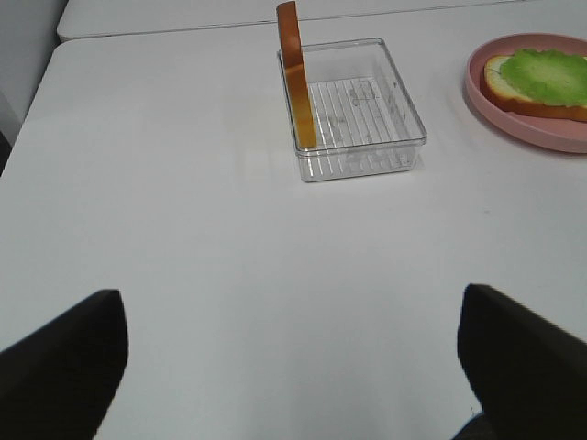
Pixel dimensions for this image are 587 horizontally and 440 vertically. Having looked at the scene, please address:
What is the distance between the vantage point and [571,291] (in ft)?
1.287

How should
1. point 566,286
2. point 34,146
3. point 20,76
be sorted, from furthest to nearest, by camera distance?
1. point 20,76
2. point 34,146
3. point 566,286

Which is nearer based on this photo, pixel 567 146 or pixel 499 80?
pixel 567 146

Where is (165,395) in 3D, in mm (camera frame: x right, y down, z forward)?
(-96, 149, 346)

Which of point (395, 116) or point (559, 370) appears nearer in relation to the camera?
point (559, 370)

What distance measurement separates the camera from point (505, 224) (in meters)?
0.442

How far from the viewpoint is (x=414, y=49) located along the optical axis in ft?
2.109

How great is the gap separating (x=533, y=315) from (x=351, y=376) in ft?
0.901

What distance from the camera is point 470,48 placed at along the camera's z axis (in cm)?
63.8

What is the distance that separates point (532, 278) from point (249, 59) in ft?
1.468

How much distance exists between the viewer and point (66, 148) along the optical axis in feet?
1.741

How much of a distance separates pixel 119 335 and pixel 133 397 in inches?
10.60

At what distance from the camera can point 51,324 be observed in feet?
0.316

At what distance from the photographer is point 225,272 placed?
0.415m

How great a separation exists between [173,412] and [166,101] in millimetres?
382

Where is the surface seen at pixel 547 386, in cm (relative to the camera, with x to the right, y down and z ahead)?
(4.8, 3.5, 8.5)

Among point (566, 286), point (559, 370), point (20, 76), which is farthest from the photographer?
point (20, 76)

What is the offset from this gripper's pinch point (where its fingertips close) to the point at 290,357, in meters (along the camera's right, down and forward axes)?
(-0.001, 0.094, 0.241)

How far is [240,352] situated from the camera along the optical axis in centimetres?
36.6

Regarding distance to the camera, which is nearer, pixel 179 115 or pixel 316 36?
pixel 179 115

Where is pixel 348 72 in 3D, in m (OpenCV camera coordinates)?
(0.074, -0.167, 0.596)

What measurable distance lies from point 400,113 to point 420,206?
12.2cm

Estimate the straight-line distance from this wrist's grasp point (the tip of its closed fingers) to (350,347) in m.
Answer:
0.264

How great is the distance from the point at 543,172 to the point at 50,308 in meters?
0.498

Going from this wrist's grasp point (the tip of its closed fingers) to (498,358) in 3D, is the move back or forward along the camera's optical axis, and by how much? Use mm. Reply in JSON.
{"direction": "back", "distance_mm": 19}

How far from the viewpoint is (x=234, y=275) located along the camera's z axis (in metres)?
0.413

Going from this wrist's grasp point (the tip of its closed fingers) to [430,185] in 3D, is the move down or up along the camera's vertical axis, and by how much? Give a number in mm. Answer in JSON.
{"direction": "up", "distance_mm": 47}
